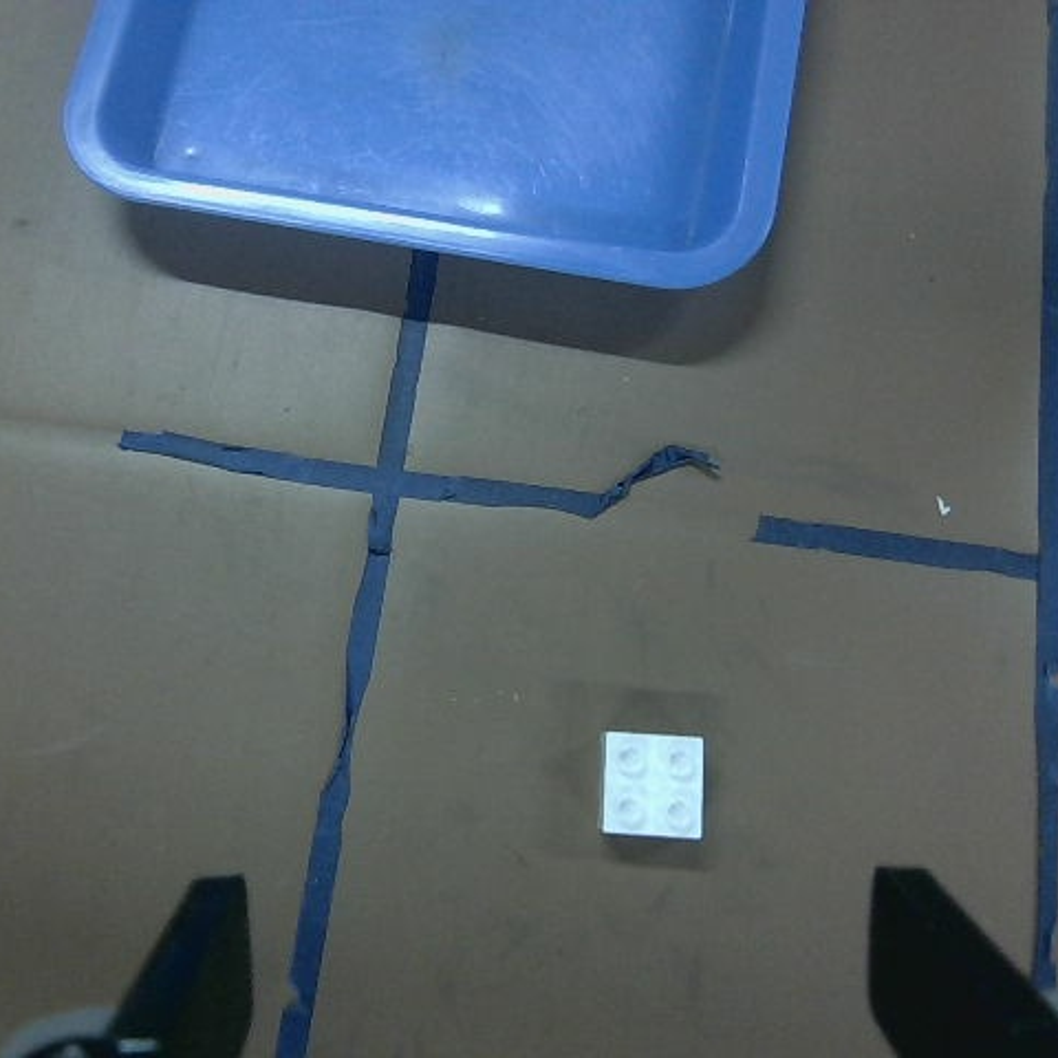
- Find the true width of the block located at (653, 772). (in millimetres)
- Approx. 32 millimetres
